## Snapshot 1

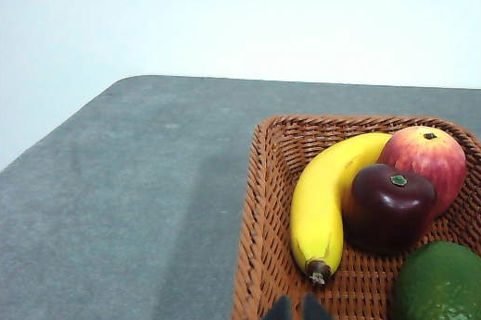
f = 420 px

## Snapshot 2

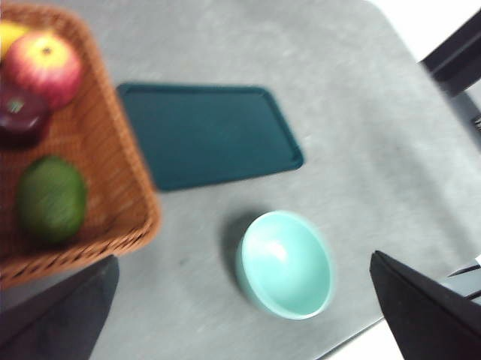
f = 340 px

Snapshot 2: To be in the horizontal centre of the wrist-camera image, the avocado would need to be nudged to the right.
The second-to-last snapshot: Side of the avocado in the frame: right.
